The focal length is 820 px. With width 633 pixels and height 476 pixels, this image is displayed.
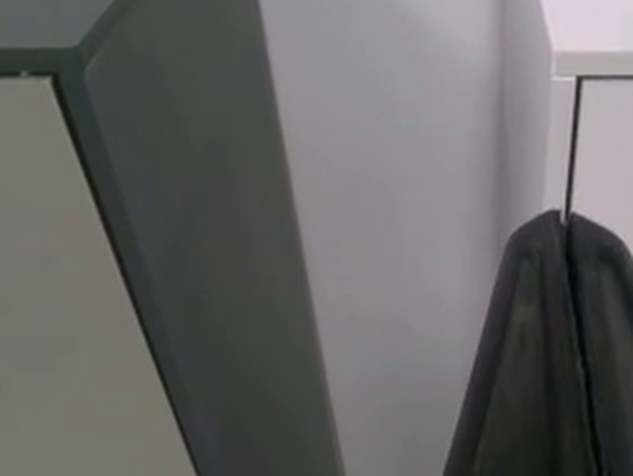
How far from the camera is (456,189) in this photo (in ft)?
2.097

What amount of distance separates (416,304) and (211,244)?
288mm

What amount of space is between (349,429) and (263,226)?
1.067ft

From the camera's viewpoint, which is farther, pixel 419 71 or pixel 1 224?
pixel 419 71

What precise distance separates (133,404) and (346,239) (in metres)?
0.290

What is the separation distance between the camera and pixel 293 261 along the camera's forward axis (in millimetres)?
658

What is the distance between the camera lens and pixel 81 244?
0.364 metres

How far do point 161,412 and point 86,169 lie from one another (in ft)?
0.450

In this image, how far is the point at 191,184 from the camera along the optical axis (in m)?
0.433

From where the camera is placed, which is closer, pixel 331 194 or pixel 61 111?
pixel 61 111

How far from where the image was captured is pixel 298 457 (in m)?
0.648

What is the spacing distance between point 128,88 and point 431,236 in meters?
0.351

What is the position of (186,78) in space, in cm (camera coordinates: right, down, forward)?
(-6.1, -7.8, 43.1)

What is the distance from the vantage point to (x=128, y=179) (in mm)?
359

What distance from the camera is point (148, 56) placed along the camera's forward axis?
1.261ft

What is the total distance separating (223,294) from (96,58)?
0.178 m

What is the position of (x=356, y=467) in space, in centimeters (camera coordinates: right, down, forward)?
(4.3, 23.9, 85.3)

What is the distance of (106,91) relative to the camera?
341mm

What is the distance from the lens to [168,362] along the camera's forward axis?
402mm

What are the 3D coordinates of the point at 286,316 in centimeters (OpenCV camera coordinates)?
(-1.9, 5.9, 62.4)
